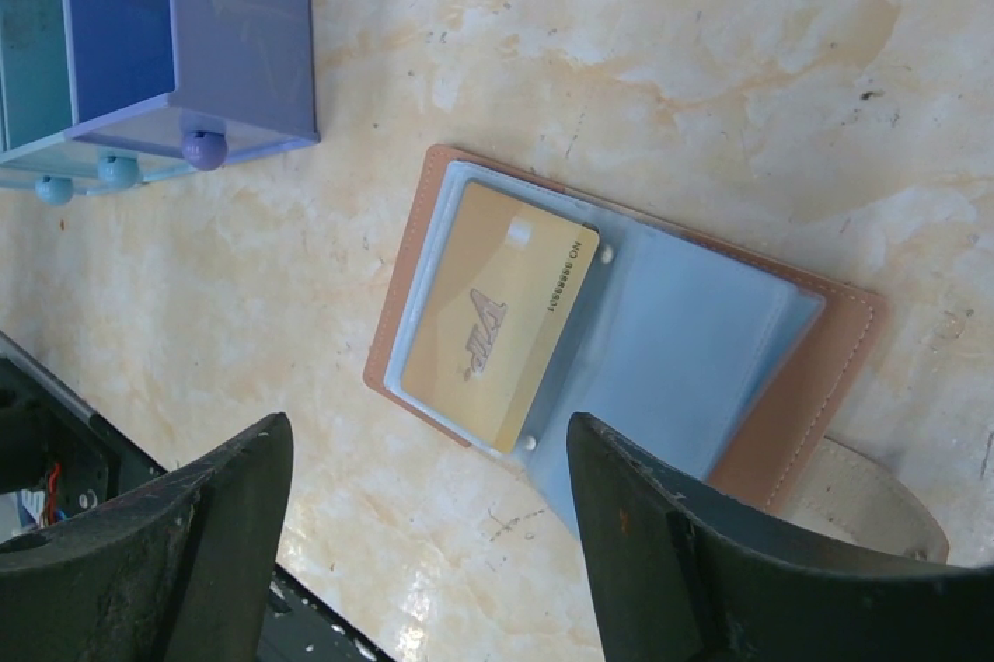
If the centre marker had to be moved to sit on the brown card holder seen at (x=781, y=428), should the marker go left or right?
Right
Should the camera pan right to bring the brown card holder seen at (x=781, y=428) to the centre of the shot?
Yes
